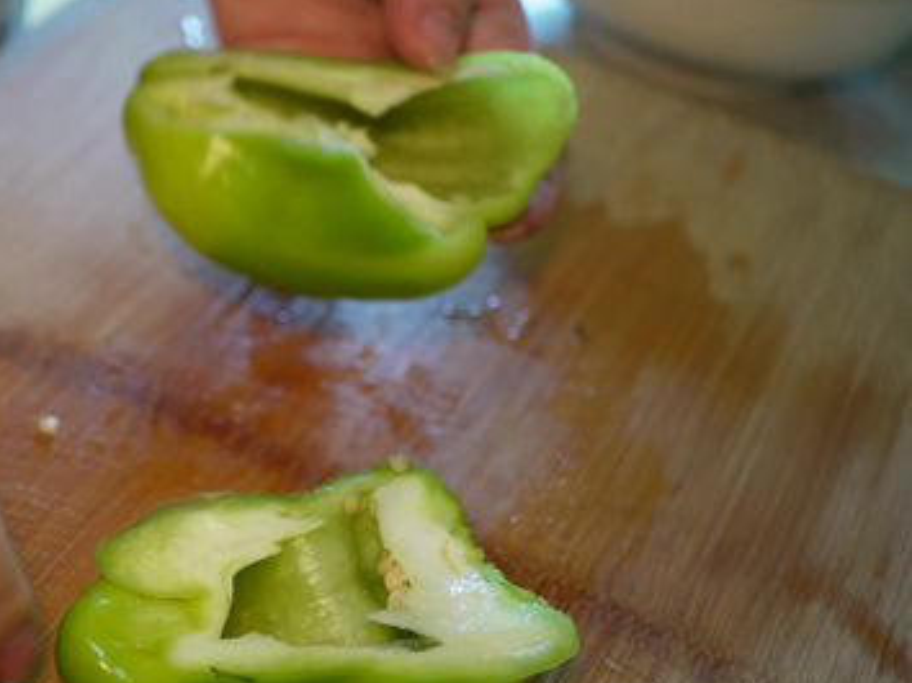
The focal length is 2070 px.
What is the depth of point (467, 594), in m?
0.404
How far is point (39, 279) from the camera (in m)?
0.489
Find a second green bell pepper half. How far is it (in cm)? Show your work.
Pixel: (346, 161)
Edges: (140, 161), (557, 155)
Span in the image = √((557 - 140)² + (161 - 155)²) = 417 px
Actual span ≈ 9.5 cm
Depth = focal length · actual span / span in the image = 2070 · 9.5 / 417 = 47.2 cm
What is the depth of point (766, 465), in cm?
46.3
